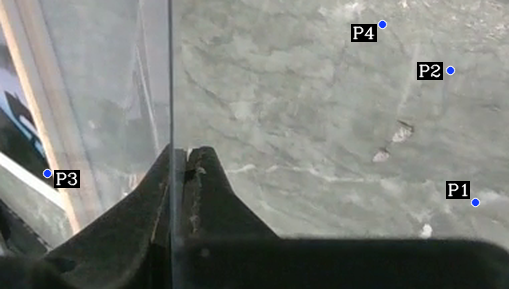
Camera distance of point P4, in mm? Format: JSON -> {"answer_mm": 180}
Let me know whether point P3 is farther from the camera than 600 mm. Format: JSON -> {"answer": false}
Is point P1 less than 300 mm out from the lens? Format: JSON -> {"answer": true}
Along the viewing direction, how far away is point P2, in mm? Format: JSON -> {"answer_mm": 173}
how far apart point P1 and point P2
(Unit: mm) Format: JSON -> {"answer_mm": 46}
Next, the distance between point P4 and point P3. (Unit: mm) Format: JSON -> {"answer_mm": 349}
